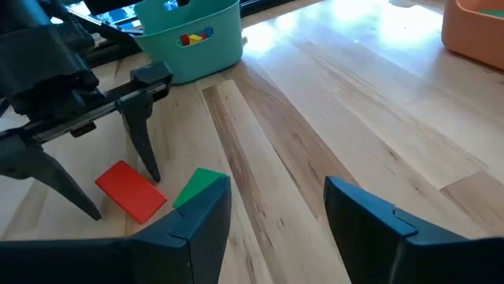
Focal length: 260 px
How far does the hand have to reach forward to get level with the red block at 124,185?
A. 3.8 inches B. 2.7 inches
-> A
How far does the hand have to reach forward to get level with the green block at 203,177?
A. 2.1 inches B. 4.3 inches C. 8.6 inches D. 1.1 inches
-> B
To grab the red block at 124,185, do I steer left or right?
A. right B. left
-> B
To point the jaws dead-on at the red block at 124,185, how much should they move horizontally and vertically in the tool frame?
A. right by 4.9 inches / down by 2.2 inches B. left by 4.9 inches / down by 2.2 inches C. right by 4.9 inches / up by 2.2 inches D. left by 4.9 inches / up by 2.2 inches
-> B
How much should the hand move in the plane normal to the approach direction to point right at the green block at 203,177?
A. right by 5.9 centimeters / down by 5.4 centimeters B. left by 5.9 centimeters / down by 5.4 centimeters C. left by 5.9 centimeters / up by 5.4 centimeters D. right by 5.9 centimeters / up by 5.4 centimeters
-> B
